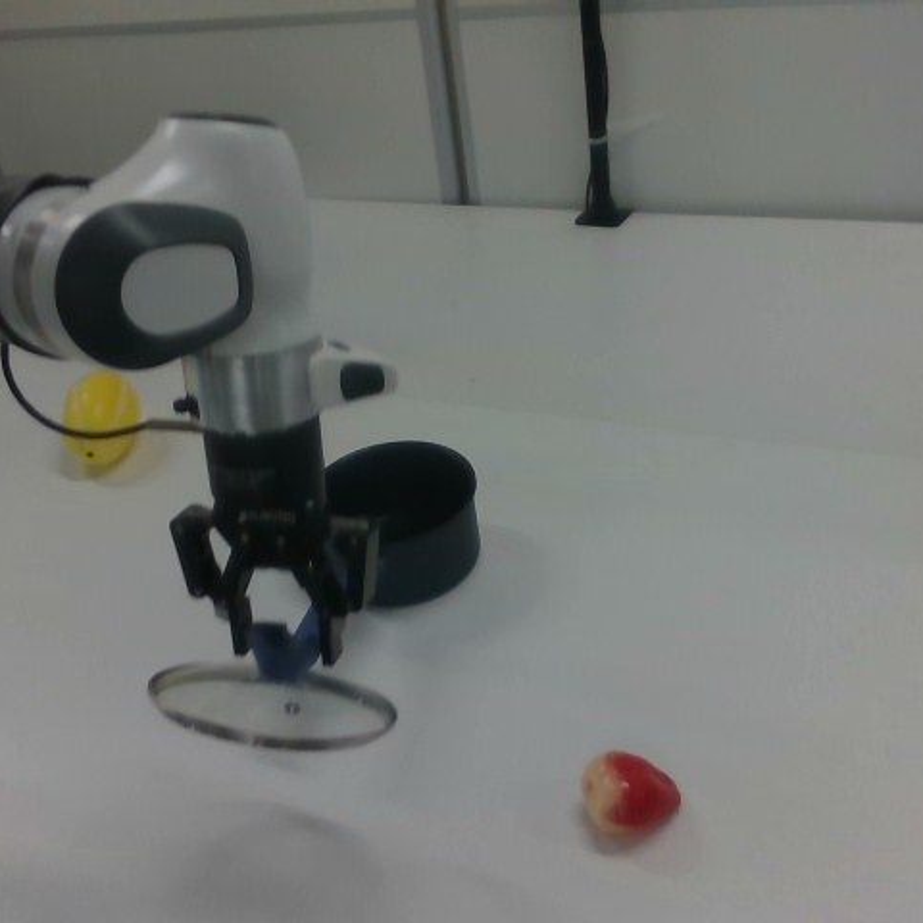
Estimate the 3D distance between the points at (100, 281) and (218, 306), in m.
0.067
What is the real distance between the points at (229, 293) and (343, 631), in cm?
25.6
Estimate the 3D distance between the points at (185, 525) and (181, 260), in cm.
22.1
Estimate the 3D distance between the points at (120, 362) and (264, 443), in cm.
11.9
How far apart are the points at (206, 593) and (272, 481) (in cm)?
11.8
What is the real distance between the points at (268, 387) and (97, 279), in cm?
13.2
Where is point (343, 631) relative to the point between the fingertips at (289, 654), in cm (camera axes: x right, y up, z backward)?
3.9, 1.9, 2.1
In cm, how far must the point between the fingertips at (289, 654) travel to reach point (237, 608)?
4.9
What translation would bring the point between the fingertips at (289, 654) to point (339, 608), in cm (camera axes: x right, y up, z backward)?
3.7, 3.6, 3.5
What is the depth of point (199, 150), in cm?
63.5
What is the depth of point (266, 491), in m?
0.718
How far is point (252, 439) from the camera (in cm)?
72.7
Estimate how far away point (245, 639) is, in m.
0.802
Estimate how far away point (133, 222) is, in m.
0.602
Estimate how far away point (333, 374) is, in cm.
71.6
